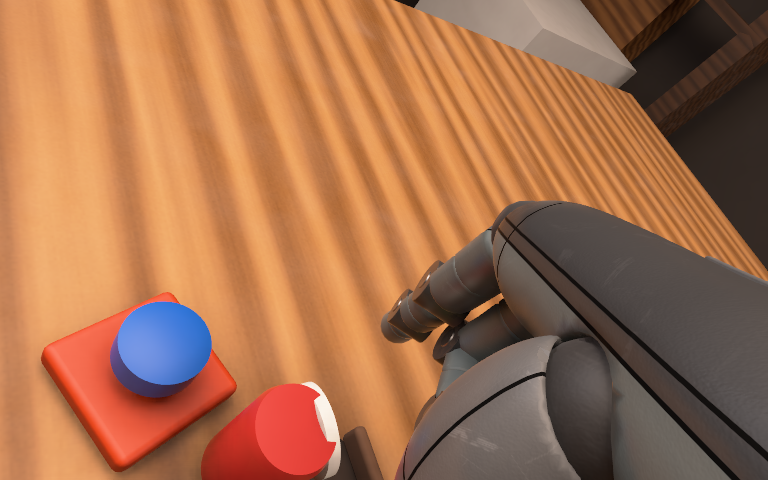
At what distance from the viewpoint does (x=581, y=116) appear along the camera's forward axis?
2.685ft

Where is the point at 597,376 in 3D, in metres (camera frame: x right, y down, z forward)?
(0.033, 0.021, 0.080)

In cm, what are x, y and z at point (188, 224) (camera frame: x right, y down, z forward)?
(-11.2, -0.9, 29.3)

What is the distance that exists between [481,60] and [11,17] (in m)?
0.548

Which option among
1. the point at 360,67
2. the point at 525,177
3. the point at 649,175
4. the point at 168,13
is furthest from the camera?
the point at 649,175

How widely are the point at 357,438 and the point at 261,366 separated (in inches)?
2.46

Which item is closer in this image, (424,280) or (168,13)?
(424,280)

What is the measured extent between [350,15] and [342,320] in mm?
380

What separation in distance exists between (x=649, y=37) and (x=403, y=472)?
2.410 metres

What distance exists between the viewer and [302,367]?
283 mm

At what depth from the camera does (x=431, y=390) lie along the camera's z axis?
326 millimetres

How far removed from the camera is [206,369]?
0.238m

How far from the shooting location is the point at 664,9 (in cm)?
195.3

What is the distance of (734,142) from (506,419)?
90.32 inches

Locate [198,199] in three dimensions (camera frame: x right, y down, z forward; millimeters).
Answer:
(-111, -24, 307)

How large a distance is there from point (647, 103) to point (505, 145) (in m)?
1.905

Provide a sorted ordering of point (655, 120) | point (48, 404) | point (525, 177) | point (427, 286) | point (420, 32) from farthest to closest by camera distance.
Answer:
1. point (655, 120)
2. point (420, 32)
3. point (525, 177)
4. point (48, 404)
5. point (427, 286)

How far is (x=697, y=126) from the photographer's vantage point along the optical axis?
202.6 cm

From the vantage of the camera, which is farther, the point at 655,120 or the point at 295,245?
the point at 655,120

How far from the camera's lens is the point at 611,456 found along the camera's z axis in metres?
0.077

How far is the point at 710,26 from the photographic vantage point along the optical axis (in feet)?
6.519

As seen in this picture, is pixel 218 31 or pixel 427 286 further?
pixel 218 31

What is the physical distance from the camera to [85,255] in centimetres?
25.0
